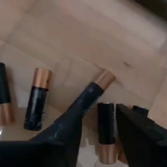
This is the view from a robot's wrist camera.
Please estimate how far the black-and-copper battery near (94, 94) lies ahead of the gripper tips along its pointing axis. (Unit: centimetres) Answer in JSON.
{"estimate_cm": 1.4}
